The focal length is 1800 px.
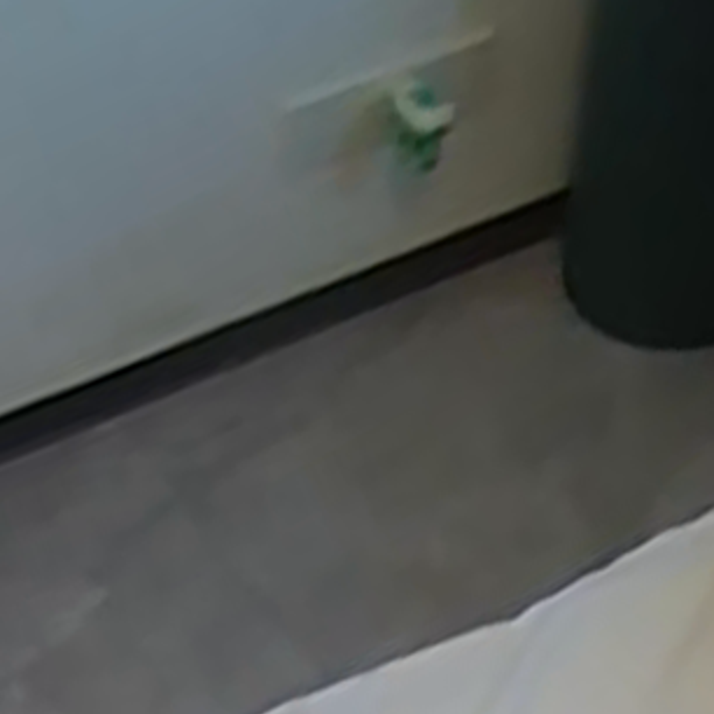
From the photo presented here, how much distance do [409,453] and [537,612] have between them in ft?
2.83

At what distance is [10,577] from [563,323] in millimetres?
730

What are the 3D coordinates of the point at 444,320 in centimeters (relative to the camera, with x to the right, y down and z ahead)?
(10.0, -4.2, 206.3)

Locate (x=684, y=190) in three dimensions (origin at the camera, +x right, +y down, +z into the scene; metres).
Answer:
(0.366, -0.186, 2.008)

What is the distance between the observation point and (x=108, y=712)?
1620 millimetres

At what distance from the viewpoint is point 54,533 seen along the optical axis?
5.751ft

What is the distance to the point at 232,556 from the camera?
1776mm

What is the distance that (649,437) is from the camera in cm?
202.2

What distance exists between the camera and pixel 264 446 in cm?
191.3

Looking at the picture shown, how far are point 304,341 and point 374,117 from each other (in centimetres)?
28.7

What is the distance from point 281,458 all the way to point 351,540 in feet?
0.41

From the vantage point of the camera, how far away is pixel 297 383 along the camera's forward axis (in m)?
1.97

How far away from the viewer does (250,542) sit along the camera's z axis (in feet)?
5.92

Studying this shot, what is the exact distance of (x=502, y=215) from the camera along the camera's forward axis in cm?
206.1

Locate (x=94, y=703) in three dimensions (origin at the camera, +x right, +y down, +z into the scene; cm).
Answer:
(-23.8, 31.4, 163.6)

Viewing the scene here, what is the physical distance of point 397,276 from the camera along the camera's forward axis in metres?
2.07
